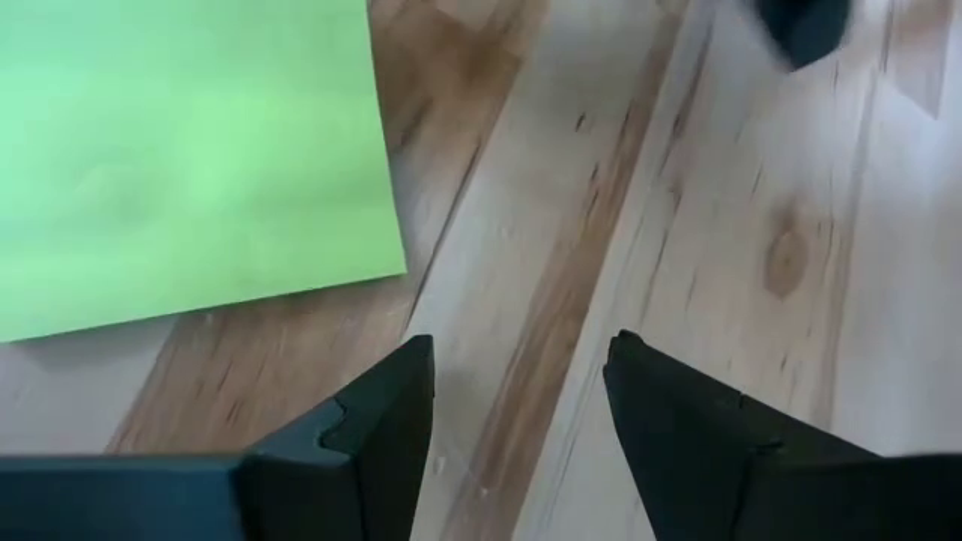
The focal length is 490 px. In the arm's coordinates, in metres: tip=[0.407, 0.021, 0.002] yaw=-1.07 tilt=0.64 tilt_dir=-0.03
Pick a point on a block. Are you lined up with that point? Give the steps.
Block: pixel (810, 24)
Where the gripper would land if lowered straight down: (510, 360)
Gap right in the image ≈ 0.060 m
Gap up in the image ≈ 0.078 m
Image right, in the arm's axes = (cos(yaw), sin(yaw)) = (cos(-1.07), sin(-1.07)) = (0.480, -0.877)
Image up, in the arm's axes = (-sin(yaw), cos(yaw)) = (0.877, 0.480)
Move = gap right · image right + gap up · image up = 0.060 · (0.480, -0.877) + 0.078 · (0.877, 0.480) = (0.097, -0.015) m
Goal = tip + move = (0.407, 0.021) + (0.097, -0.015) = (0.504, 0.006) m
Distance to move = √(0.097² + (-0.015)²) = 0.098 m
Lined up (within 0.02 m)? 0.098 ≥ 0.02, so no
